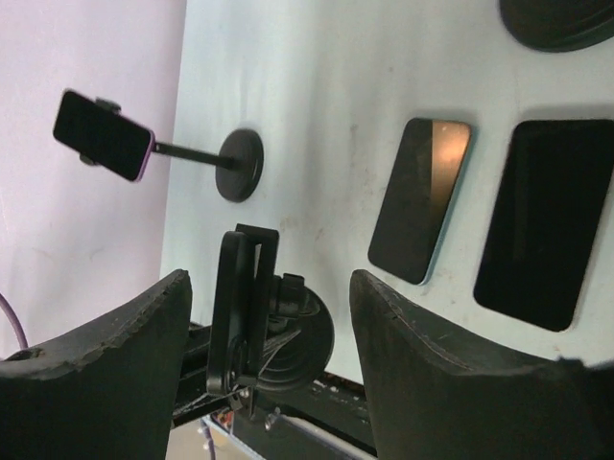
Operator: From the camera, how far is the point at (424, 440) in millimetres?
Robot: 79
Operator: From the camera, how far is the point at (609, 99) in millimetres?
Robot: 291
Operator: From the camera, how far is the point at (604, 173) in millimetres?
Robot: 285
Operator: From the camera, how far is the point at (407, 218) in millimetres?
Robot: 389
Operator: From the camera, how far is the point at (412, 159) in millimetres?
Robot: 390
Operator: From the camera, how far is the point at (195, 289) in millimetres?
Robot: 696
